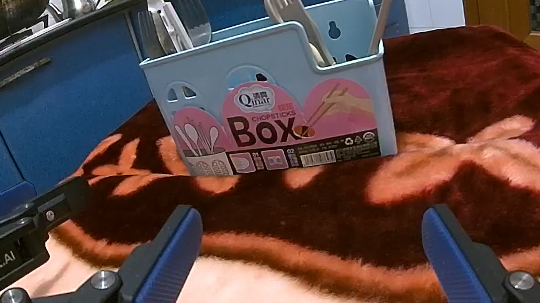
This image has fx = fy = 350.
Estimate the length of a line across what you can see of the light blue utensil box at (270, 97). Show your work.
Real size ≈ 12.7 cm
Edges: (254, 20), (286, 168)
Size in the image = sqrt((286 - 254)^2 + (168 - 20)^2) = 151 px
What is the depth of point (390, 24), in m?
1.509
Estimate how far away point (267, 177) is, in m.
0.265
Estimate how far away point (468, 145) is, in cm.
23.4
